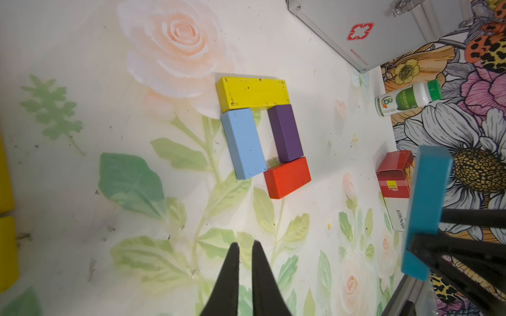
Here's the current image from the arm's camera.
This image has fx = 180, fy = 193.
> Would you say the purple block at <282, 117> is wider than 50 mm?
Nope.
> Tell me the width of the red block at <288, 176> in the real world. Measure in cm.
3.1 cm or so.
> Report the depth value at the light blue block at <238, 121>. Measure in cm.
16.6 cm from the camera.
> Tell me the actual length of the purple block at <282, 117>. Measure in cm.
It's about 6.1 cm long.
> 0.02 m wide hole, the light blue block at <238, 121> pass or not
Nope.
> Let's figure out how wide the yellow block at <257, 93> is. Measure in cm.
Approximately 3.1 cm.
